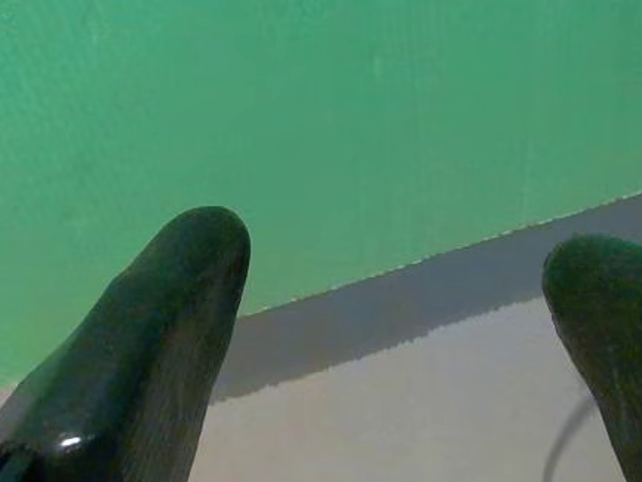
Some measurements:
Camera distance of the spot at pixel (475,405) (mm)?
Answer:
around 381 mm
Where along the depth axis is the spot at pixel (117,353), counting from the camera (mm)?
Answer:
around 65 mm
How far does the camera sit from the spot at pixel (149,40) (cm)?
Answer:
around 16.7 cm
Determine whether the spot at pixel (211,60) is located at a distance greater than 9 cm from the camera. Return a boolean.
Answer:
true
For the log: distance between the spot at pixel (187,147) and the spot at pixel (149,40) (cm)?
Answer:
around 3.3 cm
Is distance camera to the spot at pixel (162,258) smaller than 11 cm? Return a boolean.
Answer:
true
